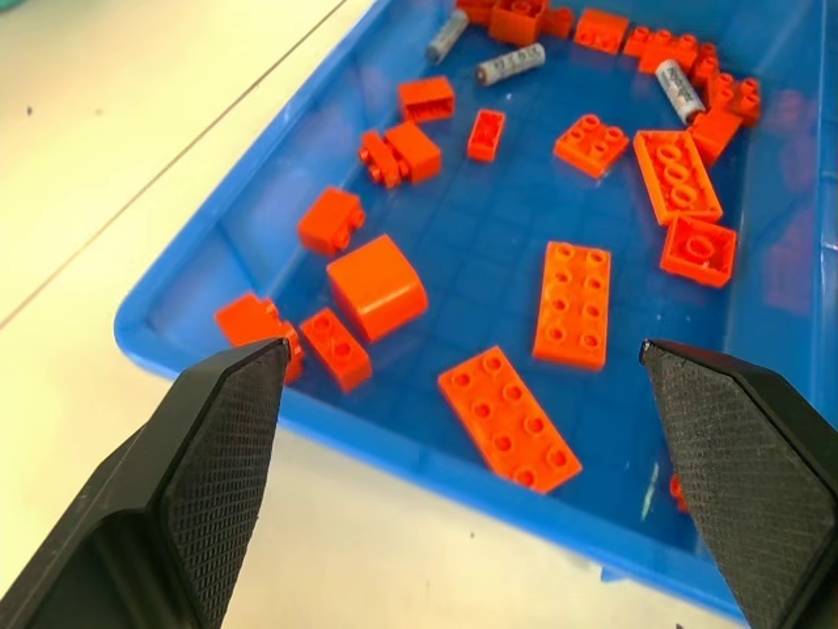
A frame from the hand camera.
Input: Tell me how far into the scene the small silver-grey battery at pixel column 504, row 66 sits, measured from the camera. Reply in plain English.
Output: Maybe 0.315 metres.
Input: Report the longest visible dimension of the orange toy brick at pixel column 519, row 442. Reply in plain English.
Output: It's about 0.059 metres long.
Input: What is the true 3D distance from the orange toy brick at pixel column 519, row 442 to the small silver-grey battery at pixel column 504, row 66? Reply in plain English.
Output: Best guess: 0.233 metres.
